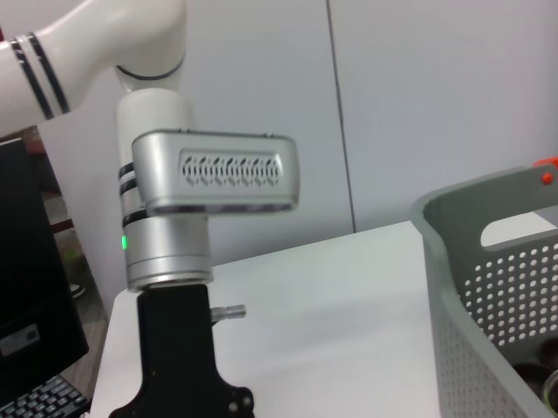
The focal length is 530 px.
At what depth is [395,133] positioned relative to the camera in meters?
0.76

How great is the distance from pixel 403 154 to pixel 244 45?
0.28 meters

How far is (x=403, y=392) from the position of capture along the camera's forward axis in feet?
1.57

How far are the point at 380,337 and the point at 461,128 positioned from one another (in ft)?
1.22

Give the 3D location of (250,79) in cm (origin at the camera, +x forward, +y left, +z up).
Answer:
(70.1, 4.5, 17.7)

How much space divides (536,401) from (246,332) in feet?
1.26

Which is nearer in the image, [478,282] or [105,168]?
[478,282]

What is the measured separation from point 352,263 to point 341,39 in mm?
295

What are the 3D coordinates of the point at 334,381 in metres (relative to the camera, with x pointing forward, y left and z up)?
(0.505, -0.048, -0.161)

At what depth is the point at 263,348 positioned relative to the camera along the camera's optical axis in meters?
0.57

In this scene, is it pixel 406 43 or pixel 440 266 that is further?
pixel 406 43

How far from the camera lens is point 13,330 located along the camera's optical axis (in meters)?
0.70

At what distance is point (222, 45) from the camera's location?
2.232 ft

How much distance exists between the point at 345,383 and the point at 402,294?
0.501 feet

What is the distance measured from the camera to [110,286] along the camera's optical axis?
80.2 cm

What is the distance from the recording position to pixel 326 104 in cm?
72.8

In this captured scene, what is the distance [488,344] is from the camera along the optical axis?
0.957ft

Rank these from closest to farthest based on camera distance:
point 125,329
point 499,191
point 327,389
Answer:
1. point 499,191
2. point 327,389
3. point 125,329

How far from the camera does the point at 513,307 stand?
456mm

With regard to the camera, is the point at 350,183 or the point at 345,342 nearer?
the point at 345,342

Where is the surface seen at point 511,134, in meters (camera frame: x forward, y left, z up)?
(0.786, -0.335, 0.115)

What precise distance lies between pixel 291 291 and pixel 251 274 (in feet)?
0.26

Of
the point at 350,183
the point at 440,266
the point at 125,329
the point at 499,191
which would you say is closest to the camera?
the point at 440,266
